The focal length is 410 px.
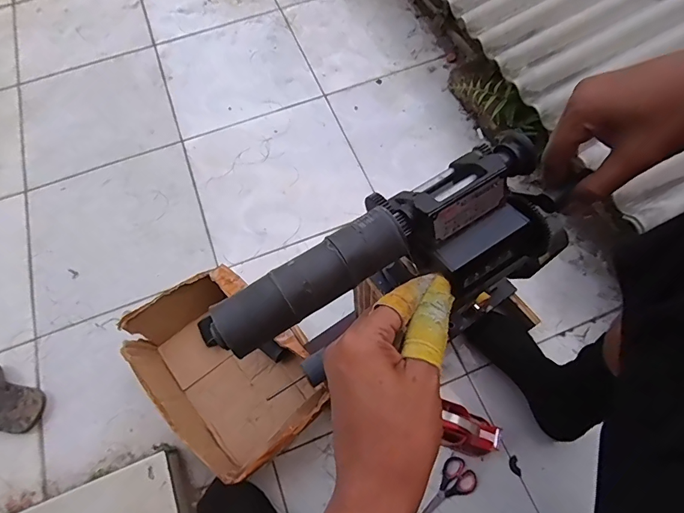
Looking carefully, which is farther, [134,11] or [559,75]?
[134,11]

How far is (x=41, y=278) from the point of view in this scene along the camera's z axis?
90.3 cm

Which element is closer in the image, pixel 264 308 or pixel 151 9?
pixel 264 308

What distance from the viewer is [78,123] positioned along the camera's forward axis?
1069 millimetres

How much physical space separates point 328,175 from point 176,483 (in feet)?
2.318

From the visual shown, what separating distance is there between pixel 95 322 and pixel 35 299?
0.154 meters

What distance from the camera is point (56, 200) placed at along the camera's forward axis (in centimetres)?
96.3

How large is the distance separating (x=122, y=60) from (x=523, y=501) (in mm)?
1441

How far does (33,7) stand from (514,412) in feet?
5.727

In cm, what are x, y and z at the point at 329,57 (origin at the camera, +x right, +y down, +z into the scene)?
(-3.4, -55.9, 114.3)

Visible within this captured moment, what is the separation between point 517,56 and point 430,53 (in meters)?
0.318

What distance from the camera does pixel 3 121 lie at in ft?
3.517

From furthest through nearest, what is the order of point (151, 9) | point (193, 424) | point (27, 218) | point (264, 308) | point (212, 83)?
1. point (151, 9)
2. point (212, 83)
3. point (27, 218)
4. point (193, 424)
5. point (264, 308)

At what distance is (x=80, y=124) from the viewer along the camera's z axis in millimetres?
1067

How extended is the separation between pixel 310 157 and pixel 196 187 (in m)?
0.286

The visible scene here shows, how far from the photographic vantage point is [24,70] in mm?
1155

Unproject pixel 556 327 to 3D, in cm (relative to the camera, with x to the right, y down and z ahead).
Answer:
(44.3, 14.5, 83.8)

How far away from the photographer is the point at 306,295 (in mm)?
283

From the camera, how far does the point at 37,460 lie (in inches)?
29.71

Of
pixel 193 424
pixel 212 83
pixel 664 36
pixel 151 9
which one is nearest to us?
pixel 193 424

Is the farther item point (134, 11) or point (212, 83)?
point (134, 11)

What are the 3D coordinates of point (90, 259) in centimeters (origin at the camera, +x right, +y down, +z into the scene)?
(-56.2, 0.6, 91.0)

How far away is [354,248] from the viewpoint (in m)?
0.289
